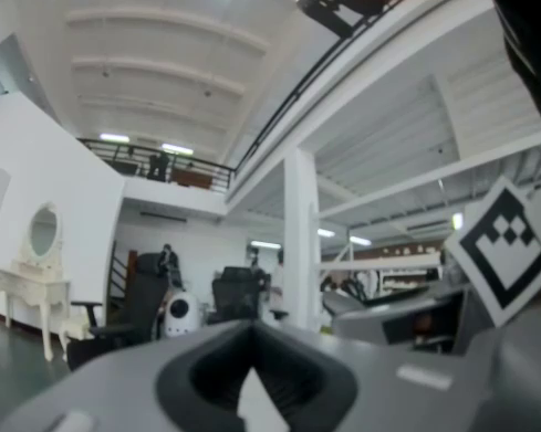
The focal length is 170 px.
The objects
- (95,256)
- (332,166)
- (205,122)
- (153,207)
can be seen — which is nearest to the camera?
(95,256)

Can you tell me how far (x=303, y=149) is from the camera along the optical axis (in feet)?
5.715

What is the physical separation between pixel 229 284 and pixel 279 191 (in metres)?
2.029

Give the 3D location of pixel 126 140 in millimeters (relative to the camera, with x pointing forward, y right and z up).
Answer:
(4641, -5104, 2971)

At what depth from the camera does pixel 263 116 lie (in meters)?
4.434

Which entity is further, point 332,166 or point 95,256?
point 332,166

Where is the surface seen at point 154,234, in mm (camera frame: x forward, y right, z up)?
(3447, -2800, -395)

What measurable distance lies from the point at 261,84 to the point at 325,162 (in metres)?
2.666

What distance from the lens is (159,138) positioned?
5.200 meters

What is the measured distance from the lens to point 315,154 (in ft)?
7.146

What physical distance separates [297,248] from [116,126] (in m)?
7.258

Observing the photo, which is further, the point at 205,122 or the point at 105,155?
the point at 205,122

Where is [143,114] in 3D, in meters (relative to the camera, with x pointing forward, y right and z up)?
(4.202, -3.992, 3.512)

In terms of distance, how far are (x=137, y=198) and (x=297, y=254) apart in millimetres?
3136

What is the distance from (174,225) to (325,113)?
3938 millimetres

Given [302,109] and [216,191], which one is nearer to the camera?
[302,109]

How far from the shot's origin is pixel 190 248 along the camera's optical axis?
385.1cm

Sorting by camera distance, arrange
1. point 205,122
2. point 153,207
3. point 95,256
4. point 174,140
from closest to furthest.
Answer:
point 95,256
point 153,207
point 205,122
point 174,140

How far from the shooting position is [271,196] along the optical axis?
3.267 metres

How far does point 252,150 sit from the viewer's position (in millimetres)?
3518

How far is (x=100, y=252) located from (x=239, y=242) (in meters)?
3.624

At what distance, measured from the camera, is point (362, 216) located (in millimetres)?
1364

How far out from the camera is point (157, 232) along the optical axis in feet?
11.510
